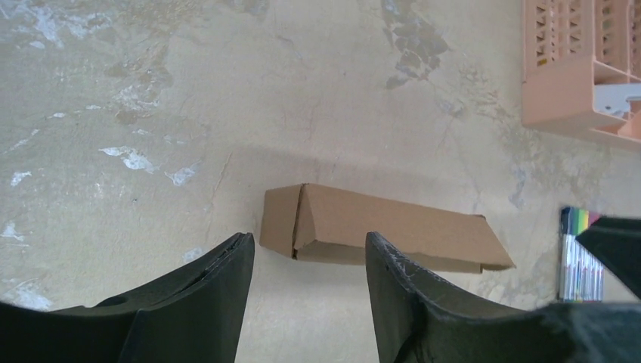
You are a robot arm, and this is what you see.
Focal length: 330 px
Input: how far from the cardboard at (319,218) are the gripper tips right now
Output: 5.9cm
